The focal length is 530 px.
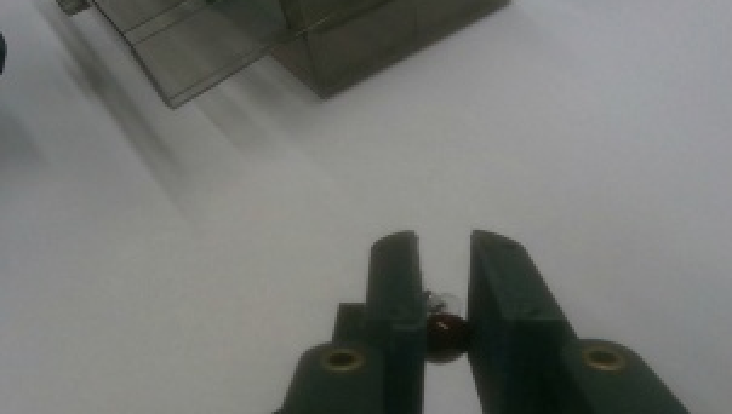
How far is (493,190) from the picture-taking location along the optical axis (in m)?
0.217

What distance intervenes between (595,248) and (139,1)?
1.073ft

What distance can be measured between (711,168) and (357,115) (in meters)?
0.157

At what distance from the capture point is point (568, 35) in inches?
11.10

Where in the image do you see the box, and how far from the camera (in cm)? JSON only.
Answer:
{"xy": [284, 10], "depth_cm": 23.9}

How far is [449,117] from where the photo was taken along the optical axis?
0.251 meters

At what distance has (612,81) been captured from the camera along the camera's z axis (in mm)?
253

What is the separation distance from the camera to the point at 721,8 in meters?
0.281

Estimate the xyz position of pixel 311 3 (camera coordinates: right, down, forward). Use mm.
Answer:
(-23, -88, 234)

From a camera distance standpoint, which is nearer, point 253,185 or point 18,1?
point 253,185

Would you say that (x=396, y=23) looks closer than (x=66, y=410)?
No

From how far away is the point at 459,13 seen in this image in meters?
0.289

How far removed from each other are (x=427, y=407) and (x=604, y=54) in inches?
8.03

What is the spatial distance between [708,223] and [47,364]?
9.84 inches

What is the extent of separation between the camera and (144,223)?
231mm

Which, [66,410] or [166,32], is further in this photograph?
[166,32]

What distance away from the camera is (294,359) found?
0.179 m

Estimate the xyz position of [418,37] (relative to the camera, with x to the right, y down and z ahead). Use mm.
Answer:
(28, -89, 282)
